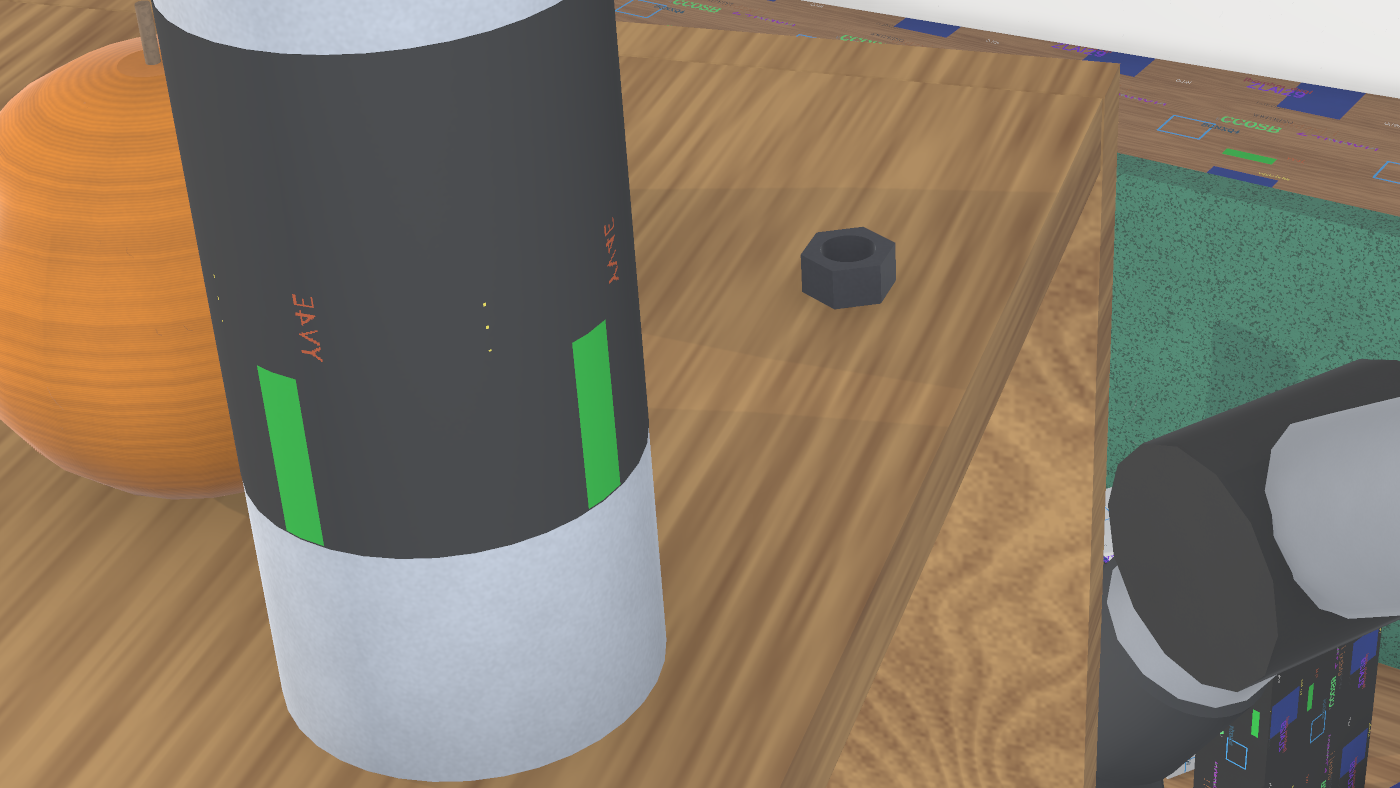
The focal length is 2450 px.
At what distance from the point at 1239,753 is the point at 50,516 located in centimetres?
77.7

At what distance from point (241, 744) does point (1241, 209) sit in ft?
3.01

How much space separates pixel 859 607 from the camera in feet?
1.27

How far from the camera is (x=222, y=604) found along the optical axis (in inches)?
15.67

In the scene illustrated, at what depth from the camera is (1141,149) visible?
363.6 cm

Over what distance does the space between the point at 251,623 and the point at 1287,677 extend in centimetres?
76.1

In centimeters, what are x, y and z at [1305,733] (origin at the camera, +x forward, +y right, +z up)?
(110.7, 27.3, -15.3)

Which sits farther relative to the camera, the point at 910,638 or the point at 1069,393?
the point at 910,638

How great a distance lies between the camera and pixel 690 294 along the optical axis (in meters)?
0.48

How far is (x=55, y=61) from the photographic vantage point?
23.26 inches

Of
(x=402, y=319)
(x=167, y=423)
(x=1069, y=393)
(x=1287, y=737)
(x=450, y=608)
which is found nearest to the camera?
(x=402, y=319)

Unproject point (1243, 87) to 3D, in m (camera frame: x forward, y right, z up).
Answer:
(3.795, 0.841, 0.474)

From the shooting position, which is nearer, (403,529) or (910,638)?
(403,529)

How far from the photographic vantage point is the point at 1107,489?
1.30m

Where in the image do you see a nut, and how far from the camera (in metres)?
[848, 267], 0.464 metres

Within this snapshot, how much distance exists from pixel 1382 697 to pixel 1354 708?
14.4cm

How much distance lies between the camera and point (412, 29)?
0.30 m

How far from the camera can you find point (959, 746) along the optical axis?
2.133ft
